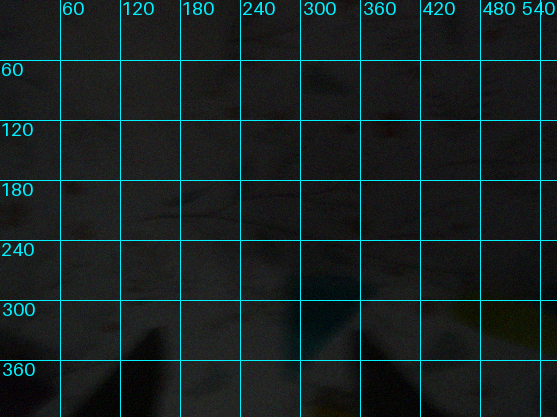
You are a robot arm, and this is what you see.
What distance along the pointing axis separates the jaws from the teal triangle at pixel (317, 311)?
0.03 metres.
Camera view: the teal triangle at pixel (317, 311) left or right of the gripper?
Right.
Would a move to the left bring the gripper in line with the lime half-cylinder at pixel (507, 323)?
No.
